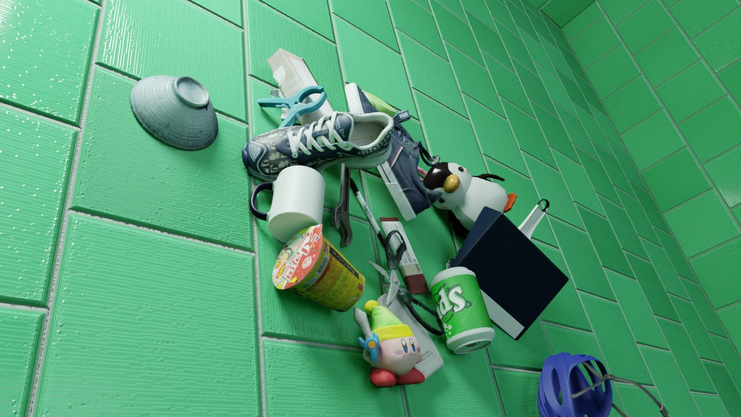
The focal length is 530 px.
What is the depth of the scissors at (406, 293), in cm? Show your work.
Edges: (381, 230), (427, 330)
Actual size across the view ~ 19.2 cm
Apparent size = sqrt((427 - 381)**2 + (330 - 230)**2) = 110 px
Depth = focal length * actual size / apparent size = 530 * 19.2 / 110 = 92.5 cm
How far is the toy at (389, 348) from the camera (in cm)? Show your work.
Edges: (372, 299), (393, 386)
Actual size across the view ~ 13.5 cm
Apparent size = sqrt((393 - 372)**2 + (386 - 299)**2) = 89 px
Depth = focal length * actual size / apparent size = 530 * 13.5 / 89 = 80.4 cm
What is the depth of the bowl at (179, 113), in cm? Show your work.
Edges: (132, 112), (215, 112)
Actual size across the view ~ 12.3 cm
Apparent size = 215 - 132 = 83 px
Depth = focal length * actual size / apparent size = 530 * 12.3 / 83 = 78.5 cm
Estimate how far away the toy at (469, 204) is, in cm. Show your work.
Edges: (427, 170), (471, 228)
Actual size across the view ~ 16.0 cm
Apparent size = sqrt((471 - 427)**2 + (228 - 170)**2) = 73 px
Depth = focal length * actual size / apparent size = 530 * 16.0 / 73 = 116.2 cm
